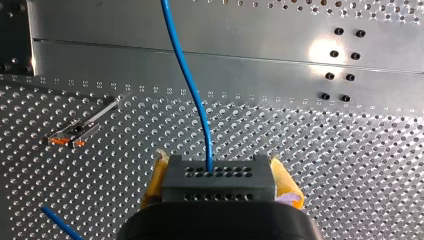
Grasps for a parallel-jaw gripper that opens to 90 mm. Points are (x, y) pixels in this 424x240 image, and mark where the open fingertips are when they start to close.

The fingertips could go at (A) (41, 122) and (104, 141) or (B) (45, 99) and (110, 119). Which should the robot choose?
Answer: A

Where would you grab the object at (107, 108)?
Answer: [[50, 125], [95, 139]]

